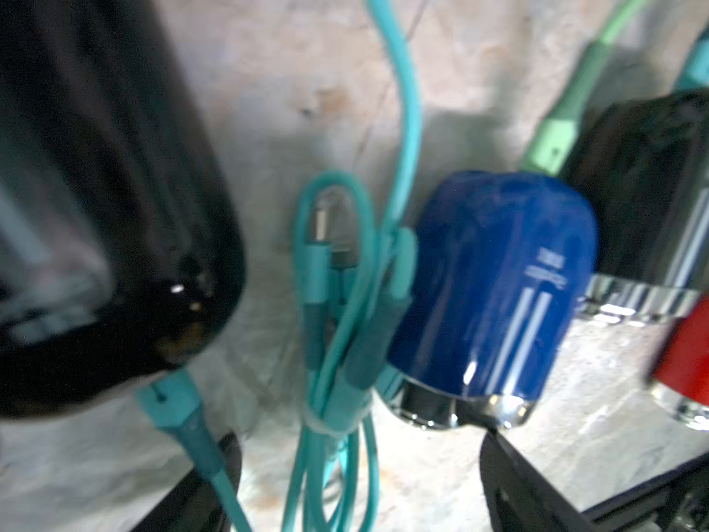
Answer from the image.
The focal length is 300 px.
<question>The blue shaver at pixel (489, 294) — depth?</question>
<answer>Its depth is about 2.9 inches.</answer>
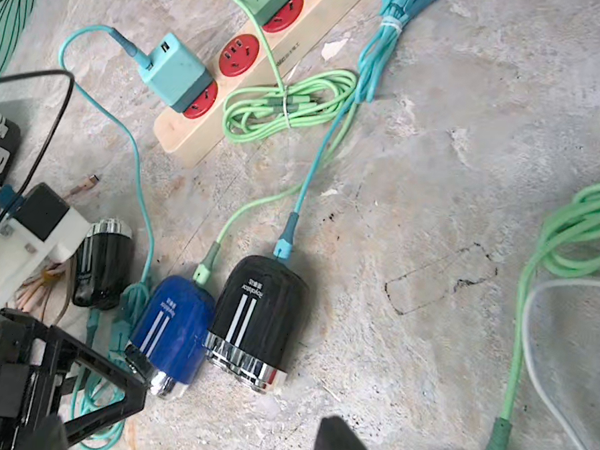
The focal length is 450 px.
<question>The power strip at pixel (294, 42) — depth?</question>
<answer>Its depth is about 13.8 inches.</answer>
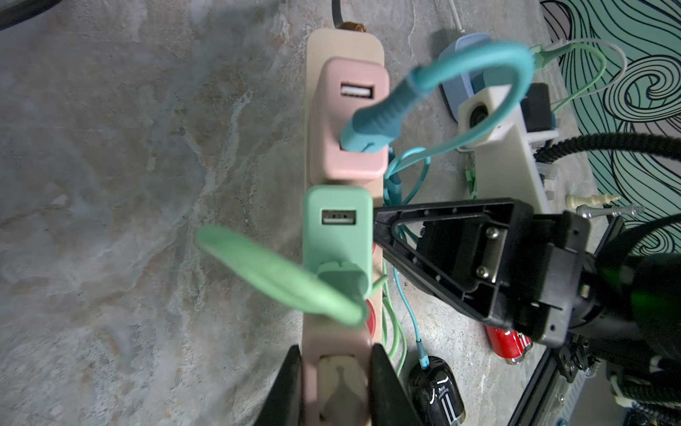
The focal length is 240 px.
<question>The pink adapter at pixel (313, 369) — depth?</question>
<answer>Its depth is about 3.1 inches.</answer>
